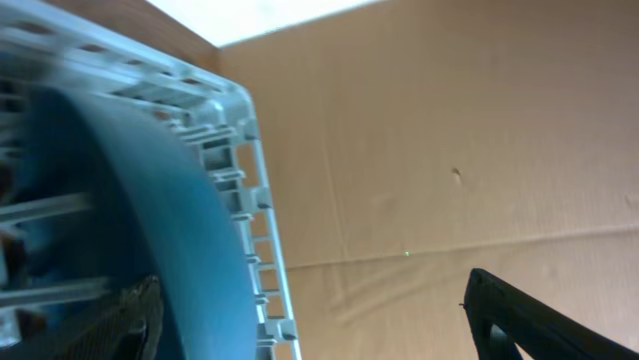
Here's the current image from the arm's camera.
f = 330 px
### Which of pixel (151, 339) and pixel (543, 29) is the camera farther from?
pixel (543, 29)

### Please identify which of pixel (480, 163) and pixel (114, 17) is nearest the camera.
pixel (114, 17)

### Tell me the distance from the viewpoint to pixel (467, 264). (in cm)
48.5

